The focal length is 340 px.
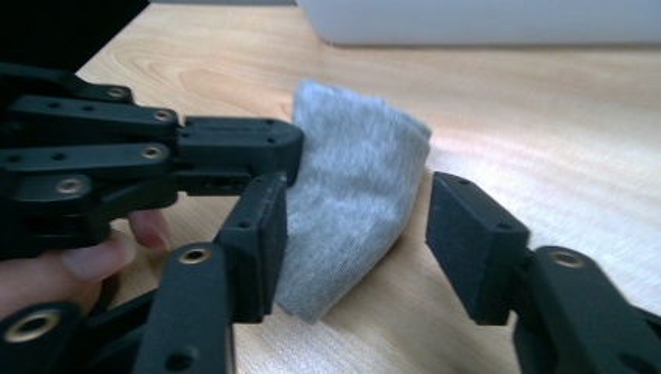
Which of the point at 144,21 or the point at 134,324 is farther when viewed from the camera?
the point at 144,21

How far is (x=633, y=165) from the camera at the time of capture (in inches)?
4.32

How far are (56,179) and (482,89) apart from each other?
15.8 centimetres

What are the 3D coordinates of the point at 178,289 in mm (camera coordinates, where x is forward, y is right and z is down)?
(56, -25, 17)

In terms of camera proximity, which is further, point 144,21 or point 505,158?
point 144,21

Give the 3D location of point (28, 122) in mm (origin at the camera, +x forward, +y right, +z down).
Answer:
(107, -96, -20)

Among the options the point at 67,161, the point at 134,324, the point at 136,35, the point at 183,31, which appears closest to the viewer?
the point at 134,324

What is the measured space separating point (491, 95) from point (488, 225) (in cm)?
9.9

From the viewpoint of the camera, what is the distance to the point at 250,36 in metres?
0.261

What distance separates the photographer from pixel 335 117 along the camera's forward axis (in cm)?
9.8

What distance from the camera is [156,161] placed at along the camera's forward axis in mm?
98

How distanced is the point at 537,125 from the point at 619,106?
1.05 inches

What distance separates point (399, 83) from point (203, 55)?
0.595 feet

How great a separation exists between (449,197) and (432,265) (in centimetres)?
4.4

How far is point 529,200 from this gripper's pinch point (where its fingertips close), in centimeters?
6.0

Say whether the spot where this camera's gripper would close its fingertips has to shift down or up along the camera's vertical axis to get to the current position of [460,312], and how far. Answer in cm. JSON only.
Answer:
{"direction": "down", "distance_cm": 3.3}

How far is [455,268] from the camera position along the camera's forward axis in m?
0.080

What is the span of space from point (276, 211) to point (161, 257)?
11.8 cm

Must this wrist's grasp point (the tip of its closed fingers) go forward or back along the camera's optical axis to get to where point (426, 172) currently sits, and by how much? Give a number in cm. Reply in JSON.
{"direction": "forward", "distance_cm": 2.6}

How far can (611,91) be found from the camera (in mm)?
126

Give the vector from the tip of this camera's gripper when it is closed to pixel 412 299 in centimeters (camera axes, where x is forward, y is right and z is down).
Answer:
(0.2, 1.9, 3.2)

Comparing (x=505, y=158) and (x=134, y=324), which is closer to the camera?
(x=134, y=324)

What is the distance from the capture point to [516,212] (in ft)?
0.381

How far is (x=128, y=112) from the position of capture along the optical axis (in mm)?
113

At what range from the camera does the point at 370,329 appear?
11.5 cm

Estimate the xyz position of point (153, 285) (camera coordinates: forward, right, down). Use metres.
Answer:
(0.163, -0.085, 0.048)

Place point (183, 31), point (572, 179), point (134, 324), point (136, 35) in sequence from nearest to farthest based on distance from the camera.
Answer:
point (134, 324) < point (572, 179) < point (183, 31) < point (136, 35)
